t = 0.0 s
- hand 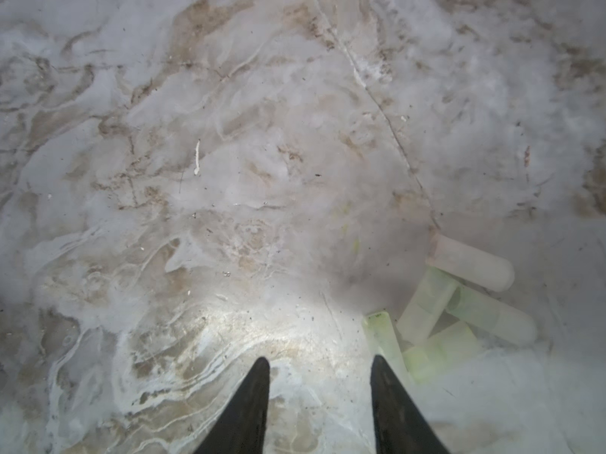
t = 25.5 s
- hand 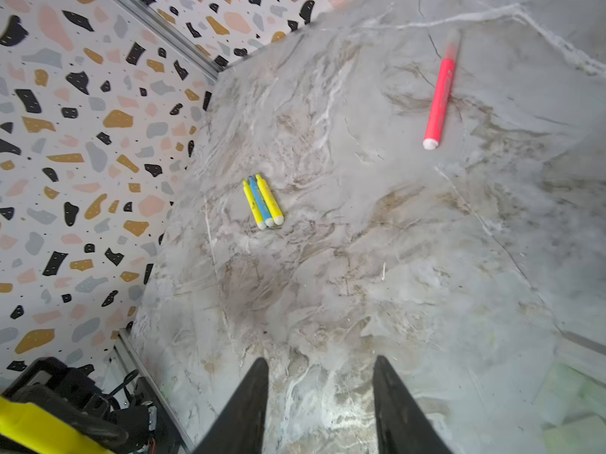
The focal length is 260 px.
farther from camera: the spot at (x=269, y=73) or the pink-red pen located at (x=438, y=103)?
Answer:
The spot at (x=269, y=73)
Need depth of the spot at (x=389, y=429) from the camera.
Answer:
0.073m
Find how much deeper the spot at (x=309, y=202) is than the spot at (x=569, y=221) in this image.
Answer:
0.191m
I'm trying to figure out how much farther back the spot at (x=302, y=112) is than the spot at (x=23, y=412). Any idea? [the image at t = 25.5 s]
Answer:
0.267m
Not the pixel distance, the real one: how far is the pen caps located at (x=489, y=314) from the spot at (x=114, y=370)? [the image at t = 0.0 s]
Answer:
0.228m
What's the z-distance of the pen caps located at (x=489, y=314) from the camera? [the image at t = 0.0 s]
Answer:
0.116m
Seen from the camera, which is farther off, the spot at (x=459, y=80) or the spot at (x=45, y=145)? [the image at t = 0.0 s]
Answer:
The spot at (x=45, y=145)
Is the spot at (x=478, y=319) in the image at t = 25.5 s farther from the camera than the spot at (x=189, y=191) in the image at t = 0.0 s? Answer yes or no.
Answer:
Yes
